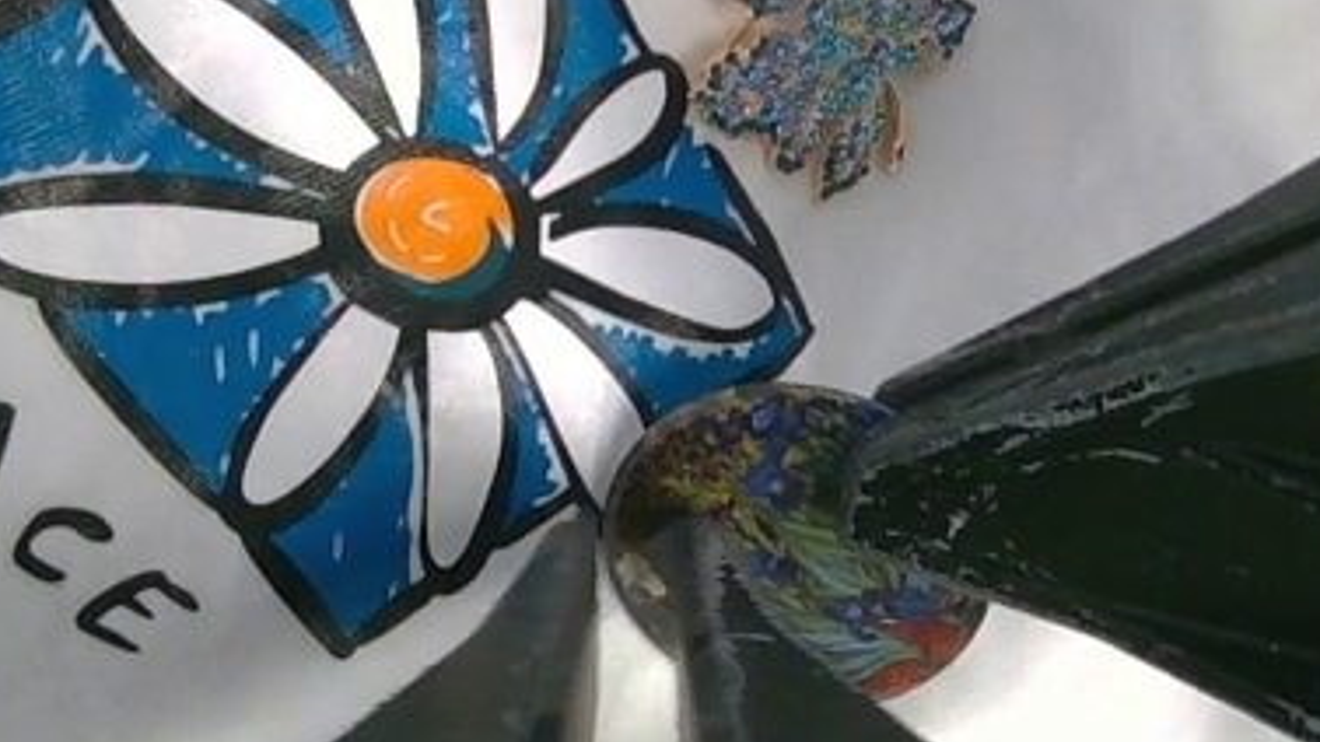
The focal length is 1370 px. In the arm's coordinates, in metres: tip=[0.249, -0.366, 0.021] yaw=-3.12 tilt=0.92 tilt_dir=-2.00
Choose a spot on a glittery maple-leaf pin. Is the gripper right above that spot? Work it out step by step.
Glittery maple-leaf pin: pixel (842, 1)
Where the gripper would land: (632, 557)
Gap right in the image ≈ 0.029 m
Gap up in the image ≈ 0.062 m
Image right, in the arm's axes = (cos(yaw), sin(yaw)) = (cos(-3.12), sin(-3.12)) = (-1.000, -0.022)
Image up, in the arm's axes = (-sin(yaw), cos(yaw)) = (0.022, -1.000)
Move = gap right · image right + gap up · image up = 0.029 · (-1.000, -0.022) + 0.062 · (0.022, -1.000) = (-0.028, -0.063) m
New position = tip + move = (0.249, -0.366) + (-0.028, -0.063) = (0.221, -0.429) m
Distance to move = √((-0.028)² + (-0.063)²) = 0.069 m
Lined up (within 0.02 m)? 0.069 ≥ 0.02, so no
